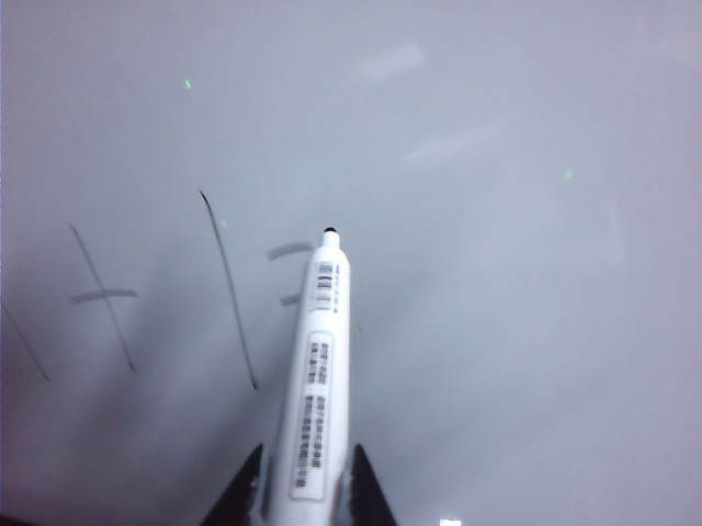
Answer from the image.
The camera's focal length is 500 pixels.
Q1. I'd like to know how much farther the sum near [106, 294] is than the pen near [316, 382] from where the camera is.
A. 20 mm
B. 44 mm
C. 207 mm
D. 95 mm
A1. C

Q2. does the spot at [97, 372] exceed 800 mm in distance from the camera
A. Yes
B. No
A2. B

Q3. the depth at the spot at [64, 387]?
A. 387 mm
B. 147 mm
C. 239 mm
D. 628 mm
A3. A

